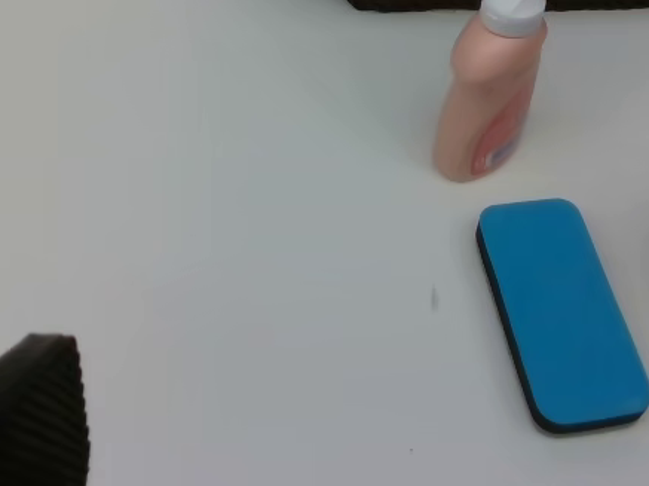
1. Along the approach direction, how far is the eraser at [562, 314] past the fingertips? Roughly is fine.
Approx. 0.25 meters
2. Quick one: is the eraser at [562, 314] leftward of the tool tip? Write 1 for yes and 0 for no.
0
